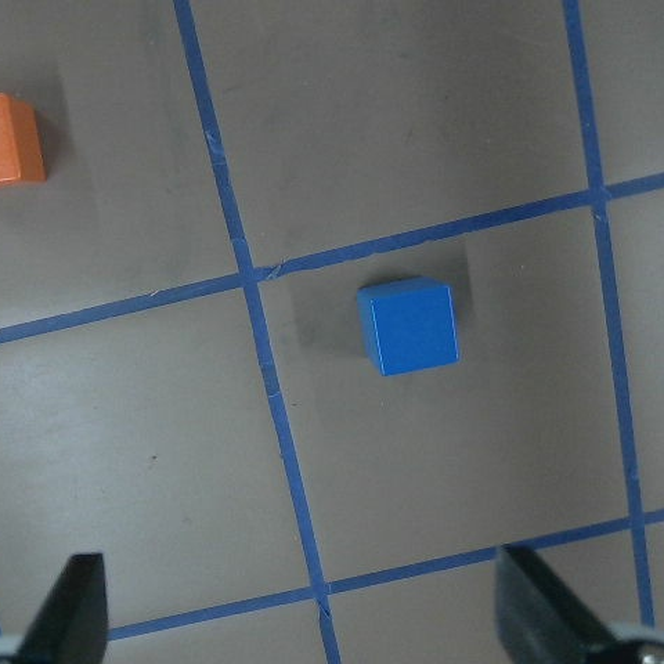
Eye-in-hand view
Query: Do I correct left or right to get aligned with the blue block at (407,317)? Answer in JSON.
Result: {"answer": "right"}
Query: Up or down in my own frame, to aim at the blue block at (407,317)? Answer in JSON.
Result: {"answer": "up"}
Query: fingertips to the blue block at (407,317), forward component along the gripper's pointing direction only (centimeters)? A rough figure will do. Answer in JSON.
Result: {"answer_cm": 23}
